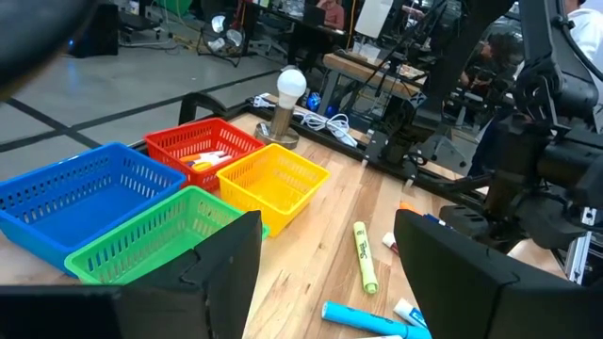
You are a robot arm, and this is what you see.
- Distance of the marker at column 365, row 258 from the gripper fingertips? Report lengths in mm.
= 323
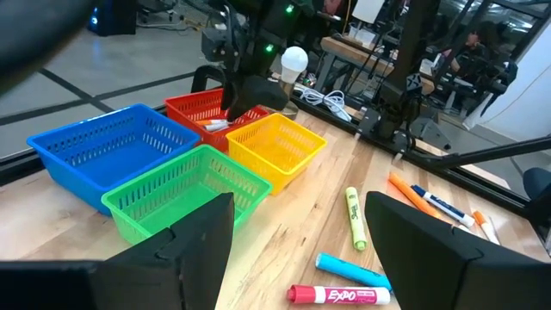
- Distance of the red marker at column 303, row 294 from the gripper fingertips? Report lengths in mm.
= 215
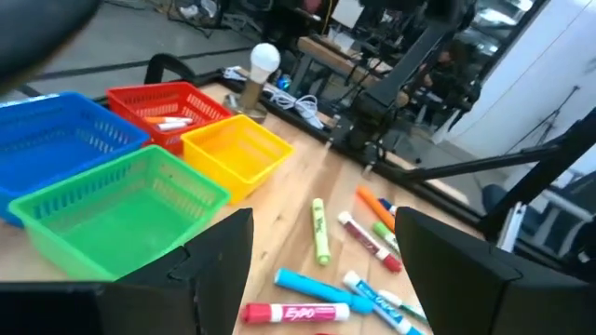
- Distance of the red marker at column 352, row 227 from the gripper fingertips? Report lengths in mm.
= 379
